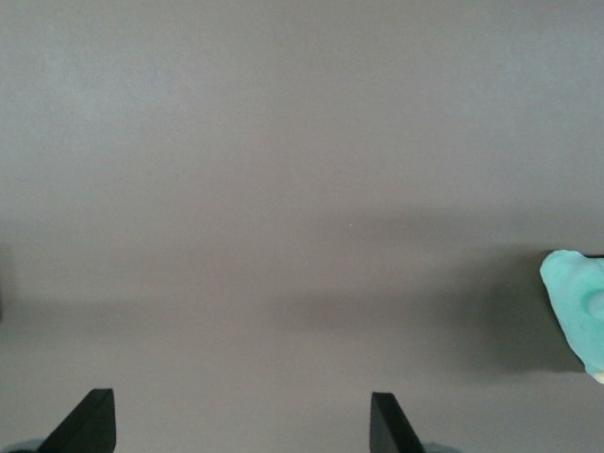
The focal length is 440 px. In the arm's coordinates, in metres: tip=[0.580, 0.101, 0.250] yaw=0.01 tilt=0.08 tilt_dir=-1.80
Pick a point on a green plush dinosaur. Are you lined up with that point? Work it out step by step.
Green plush dinosaur: at (589, 287)
Going straight down, the gripper lands at: (266, 253)
Error right in the picture ≈ 0.264 m
Error up in the picture ≈ -0.017 m
Picture right, in the arm's axes = (cos(yaw), sin(yaw)) = (cos(0.01), sin(0.01)) = (1.000, 0.010)
Picture up, in the arm's axes = (-sin(yaw), cos(yaw)) = (-0.010, 1.000)
Move = error right · picture right + error up · picture up = 0.264 · (1.000, 0.010) + (-0.017) · (-0.010, 1.000) = (0.264, -0.014) m
New position = tip + move = (0.580, 0.101) + (0.264, -0.014) = (0.844, 0.087) m
Distance to move = √(0.264² + (-0.014)²) = 0.264 m
Lined up (within 0.02 m)? 0.264 ≥ 0.02, so no
